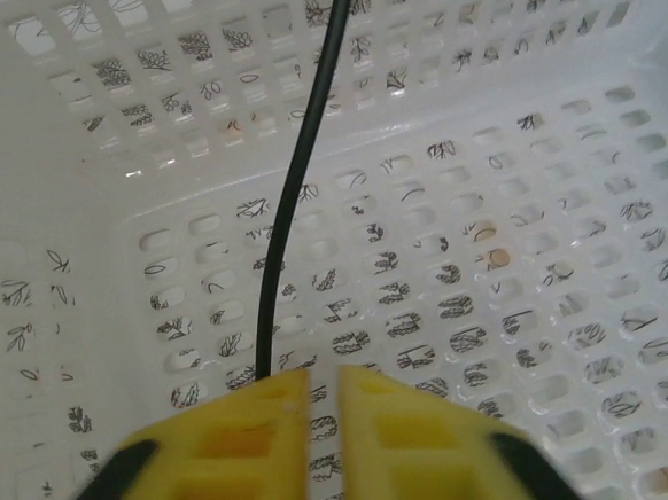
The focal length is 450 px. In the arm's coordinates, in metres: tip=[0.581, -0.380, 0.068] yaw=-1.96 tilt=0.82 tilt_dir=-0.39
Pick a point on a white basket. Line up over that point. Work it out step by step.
White basket: pixel (484, 250)
Spot straight below the gripper: (323, 390)
Error right in the image ≈ 0.048 m
Error up in the image ≈ 0.039 m
Image right, in the arm's axes = (cos(yaw), sin(yaw)) = (cos(-1.96), sin(-1.96)) = (-0.379, -0.925)
Image up, in the arm's axes = (-sin(yaw), cos(yaw)) = (0.925, -0.379)
Move = error right × image right + error up × image up = 0.048 × (-0.379, -0.925) + 0.039 × (0.925, -0.379) = (0.018, -0.059) m
Target = tip + move = (0.581, -0.380) + (0.018, -0.059) = (0.599, -0.439) m
Length of the move = √(0.018² + (-0.059)²) = 0.062 m
Lined up before the move (within 0.02 m)? 0.062 ≥ 0.02, so no
